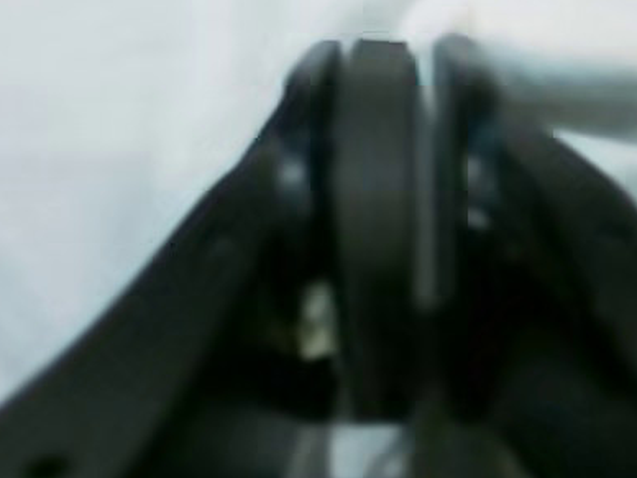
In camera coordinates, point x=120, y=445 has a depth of 2.5 in.
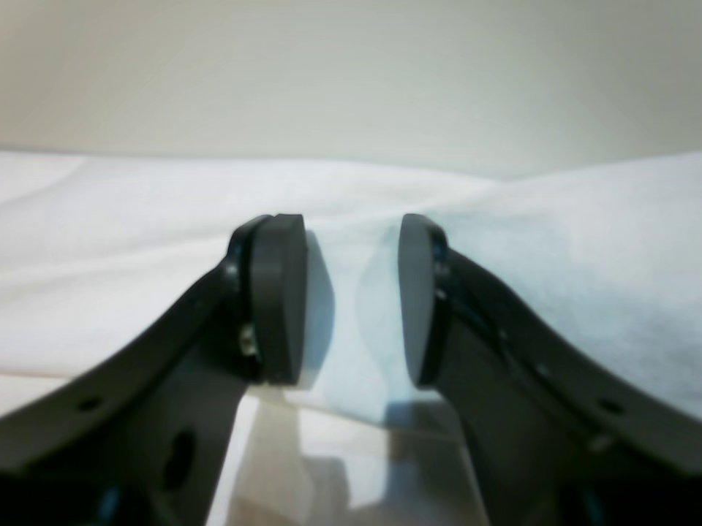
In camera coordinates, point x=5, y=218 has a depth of 6.2 in.
